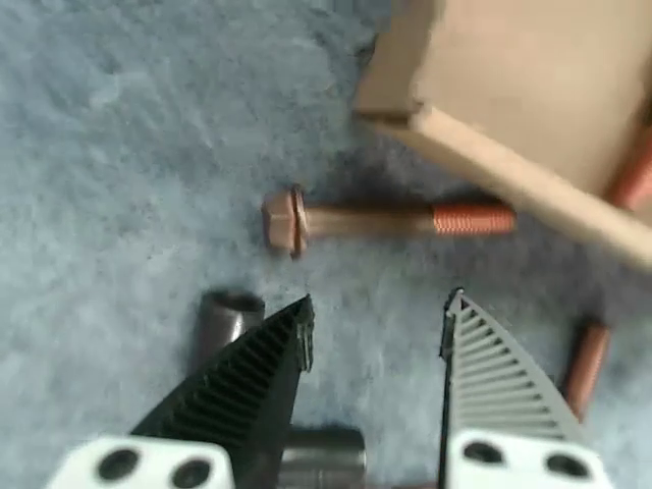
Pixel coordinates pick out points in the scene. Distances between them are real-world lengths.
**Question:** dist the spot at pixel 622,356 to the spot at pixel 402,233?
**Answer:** 10.6cm

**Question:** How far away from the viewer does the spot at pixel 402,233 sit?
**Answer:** 14.0cm

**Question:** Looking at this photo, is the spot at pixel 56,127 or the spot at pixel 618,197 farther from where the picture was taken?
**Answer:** The spot at pixel 618,197

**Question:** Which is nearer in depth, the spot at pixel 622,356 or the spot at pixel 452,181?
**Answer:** The spot at pixel 452,181

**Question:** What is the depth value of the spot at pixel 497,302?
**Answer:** 15.8cm

